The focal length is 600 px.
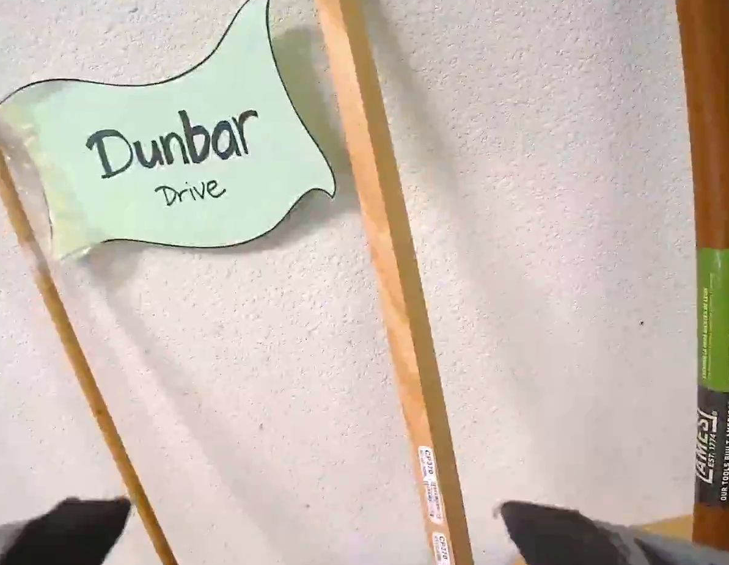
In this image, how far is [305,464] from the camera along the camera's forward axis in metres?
0.567

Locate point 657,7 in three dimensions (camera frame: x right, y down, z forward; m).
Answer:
(0.190, -0.180, 0.383)

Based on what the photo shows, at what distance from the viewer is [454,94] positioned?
0.411 meters

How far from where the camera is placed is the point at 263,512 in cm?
60.5

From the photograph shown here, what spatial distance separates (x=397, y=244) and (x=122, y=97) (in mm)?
229

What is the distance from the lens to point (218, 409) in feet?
1.766

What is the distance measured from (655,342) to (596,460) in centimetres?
13.6

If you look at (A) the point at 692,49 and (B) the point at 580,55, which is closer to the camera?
(A) the point at 692,49

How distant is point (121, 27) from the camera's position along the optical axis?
0.401 meters

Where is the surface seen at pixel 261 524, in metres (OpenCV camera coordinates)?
(-0.110, 0.262, 0.612)

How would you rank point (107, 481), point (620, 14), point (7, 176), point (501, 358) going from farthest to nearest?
point (107, 481)
point (501, 358)
point (7, 176)
point (620, 14)

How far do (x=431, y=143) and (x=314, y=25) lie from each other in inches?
4.37

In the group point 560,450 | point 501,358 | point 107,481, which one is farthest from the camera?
point 107,481

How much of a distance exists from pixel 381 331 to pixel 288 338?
0.079 meters

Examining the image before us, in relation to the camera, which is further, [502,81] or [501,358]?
[501,358]

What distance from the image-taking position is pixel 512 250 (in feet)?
1.502

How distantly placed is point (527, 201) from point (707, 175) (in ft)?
0.432

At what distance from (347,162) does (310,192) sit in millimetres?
34

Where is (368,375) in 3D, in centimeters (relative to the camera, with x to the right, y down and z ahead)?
(0.6, 8.0, 51.4)

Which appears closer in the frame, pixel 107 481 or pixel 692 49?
pixel 692 49

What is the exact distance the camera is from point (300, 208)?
44.7cm

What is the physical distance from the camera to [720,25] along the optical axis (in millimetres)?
302

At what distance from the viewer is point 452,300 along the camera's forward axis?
1.570 ft
